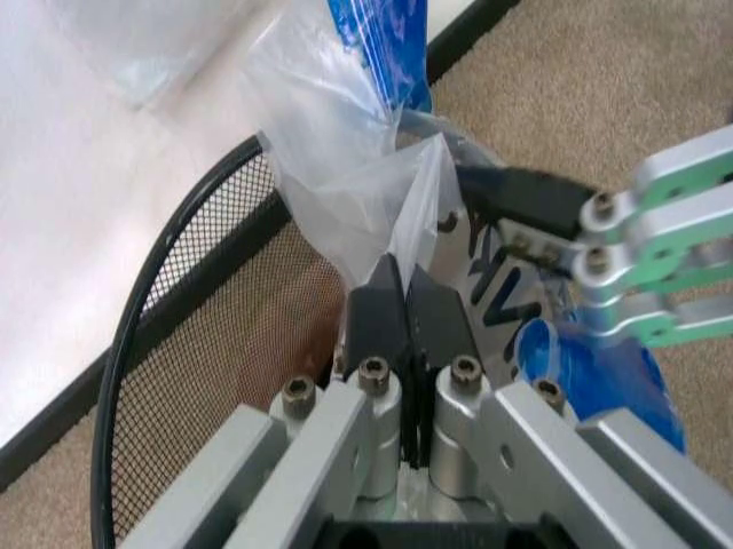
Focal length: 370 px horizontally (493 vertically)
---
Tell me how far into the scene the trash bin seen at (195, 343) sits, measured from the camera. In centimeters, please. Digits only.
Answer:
49.9
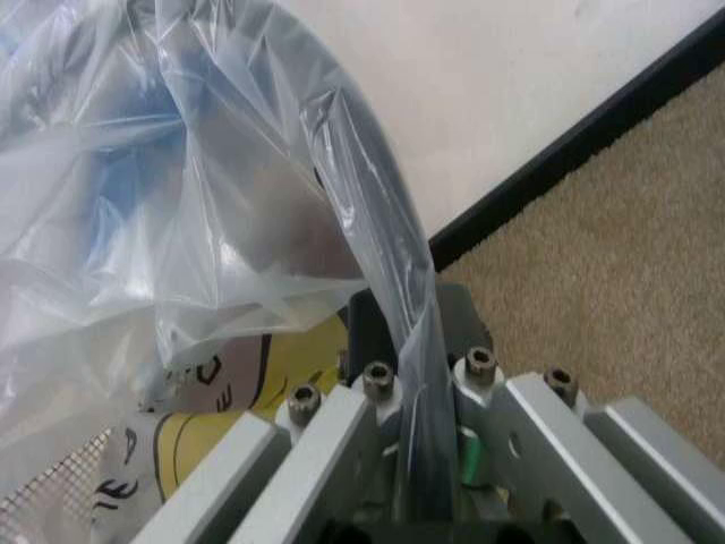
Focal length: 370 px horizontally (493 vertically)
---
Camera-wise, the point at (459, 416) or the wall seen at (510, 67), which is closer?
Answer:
point at (459, 416)
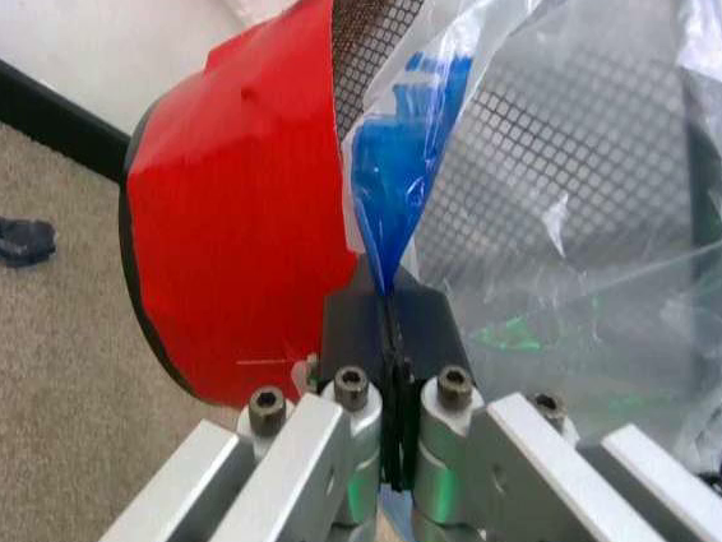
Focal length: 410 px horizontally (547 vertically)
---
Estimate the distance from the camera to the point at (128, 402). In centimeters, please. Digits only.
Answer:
39.5
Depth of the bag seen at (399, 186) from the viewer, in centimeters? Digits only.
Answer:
11.2
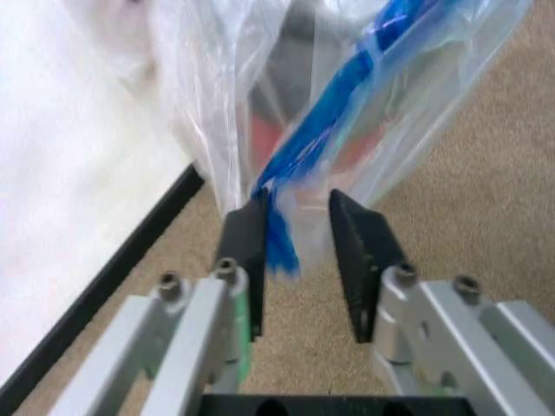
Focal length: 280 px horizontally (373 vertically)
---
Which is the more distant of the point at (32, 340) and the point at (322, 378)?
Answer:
point at (32, 340)
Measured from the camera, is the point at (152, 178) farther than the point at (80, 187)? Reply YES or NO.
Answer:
YES.
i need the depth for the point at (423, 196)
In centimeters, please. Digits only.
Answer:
44.8
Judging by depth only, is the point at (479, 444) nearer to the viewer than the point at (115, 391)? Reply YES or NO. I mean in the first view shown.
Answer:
YES.
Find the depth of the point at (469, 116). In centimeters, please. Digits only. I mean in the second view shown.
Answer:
41.8
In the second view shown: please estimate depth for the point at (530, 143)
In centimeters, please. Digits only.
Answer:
45.1
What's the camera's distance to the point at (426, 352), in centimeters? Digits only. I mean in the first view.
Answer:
10.0
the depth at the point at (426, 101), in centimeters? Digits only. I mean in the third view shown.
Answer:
11.1
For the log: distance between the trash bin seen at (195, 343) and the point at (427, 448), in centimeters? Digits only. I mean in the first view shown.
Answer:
46.9
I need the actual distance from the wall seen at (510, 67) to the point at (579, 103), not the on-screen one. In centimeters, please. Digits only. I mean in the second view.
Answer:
10.6
